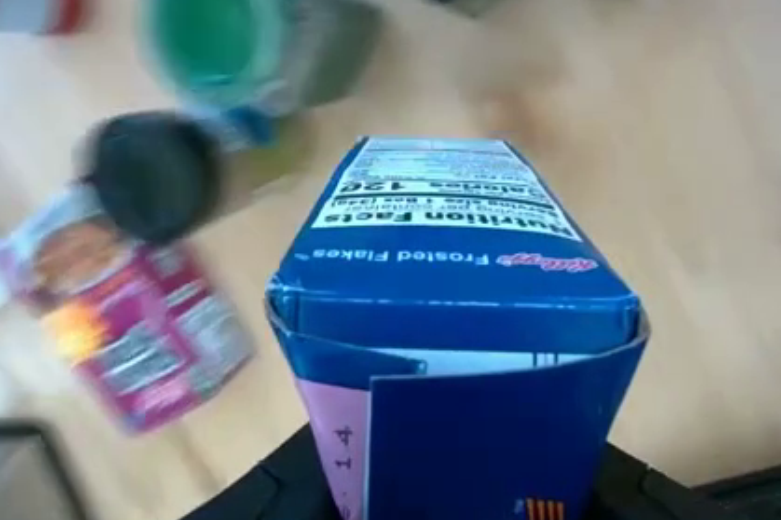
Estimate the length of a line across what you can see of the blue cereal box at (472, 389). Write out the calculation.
Real size ~ 3.5 cm
Edge pixels: (299, 389), (625, 389)
Size in the image = 625 - 299 = 326 px
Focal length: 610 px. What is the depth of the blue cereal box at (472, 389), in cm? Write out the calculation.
Depth = focal length * real size / size in the image = 610 * 3.5 / 326 = 6.5 cm
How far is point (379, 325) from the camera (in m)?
0.063
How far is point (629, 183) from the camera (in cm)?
25.7
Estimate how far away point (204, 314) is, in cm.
31.3
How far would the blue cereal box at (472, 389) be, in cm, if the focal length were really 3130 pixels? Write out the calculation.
Depth = focal length * real size / size in the image = 3130 * 3.5 / 326 = 33.6 cm
